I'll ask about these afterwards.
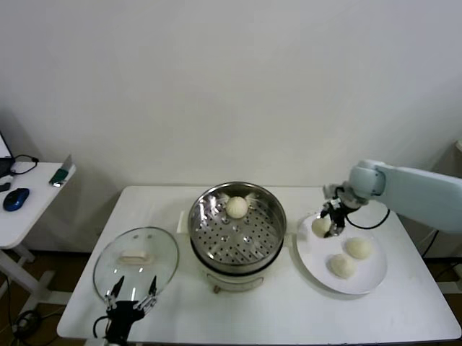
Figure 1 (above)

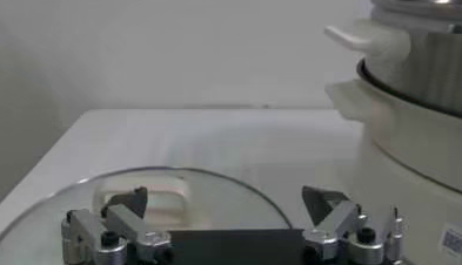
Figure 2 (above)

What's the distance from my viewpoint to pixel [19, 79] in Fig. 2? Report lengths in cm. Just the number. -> 68.1
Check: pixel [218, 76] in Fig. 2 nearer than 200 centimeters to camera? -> yep
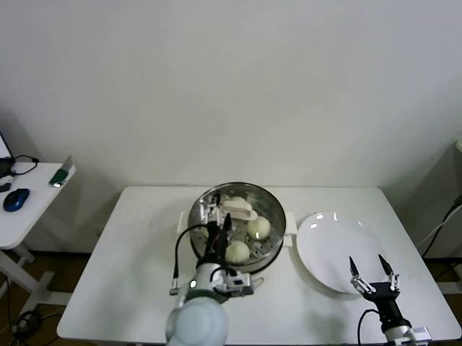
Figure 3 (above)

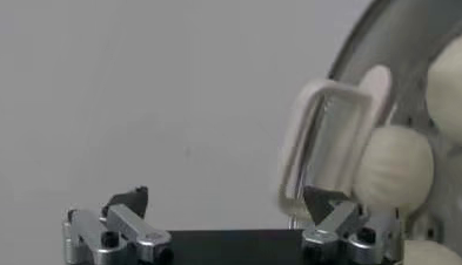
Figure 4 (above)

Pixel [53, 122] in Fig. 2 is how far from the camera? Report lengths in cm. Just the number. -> 71.7
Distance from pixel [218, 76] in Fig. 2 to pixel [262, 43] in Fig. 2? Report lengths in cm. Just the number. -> 9.8
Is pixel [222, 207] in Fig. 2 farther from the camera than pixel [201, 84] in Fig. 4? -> nope
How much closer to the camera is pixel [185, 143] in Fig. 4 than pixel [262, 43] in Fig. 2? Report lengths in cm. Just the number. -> 9.6
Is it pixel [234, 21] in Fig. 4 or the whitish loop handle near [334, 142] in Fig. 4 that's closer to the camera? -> whitish loop handle near [334, 142] in Fig. 4
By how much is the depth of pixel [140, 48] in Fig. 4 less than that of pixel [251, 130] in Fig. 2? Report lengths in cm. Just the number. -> 8.1
